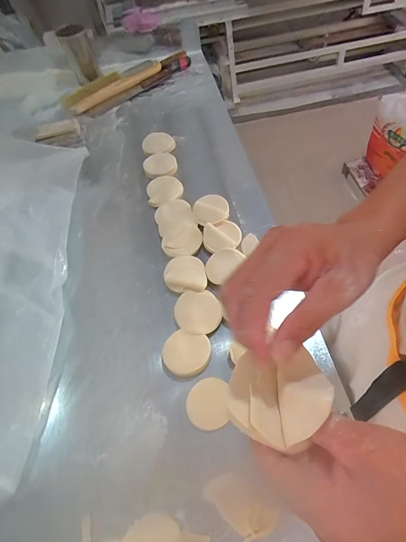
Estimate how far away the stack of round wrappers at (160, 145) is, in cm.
92.4
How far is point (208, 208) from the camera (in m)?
0.770
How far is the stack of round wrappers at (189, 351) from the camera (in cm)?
60.0
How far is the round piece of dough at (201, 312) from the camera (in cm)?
63.9
